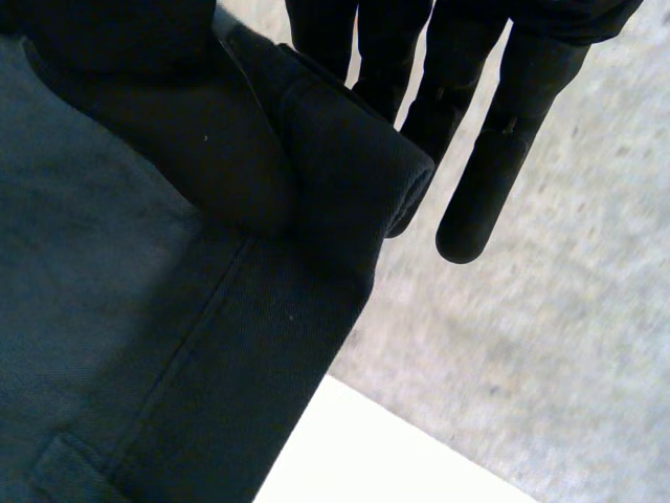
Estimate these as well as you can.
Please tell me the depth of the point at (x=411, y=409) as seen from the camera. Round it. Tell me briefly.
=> Somewhere near 59 cm.
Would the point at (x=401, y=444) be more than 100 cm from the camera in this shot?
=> No.
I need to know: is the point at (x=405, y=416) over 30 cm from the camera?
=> Yes.
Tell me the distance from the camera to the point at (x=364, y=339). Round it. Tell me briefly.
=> Depth: 60 cm.
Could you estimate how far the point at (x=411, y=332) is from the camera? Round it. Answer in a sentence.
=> I'd say 58 cm.
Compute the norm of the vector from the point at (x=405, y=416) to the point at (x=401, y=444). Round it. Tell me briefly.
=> Just about 5 cm.
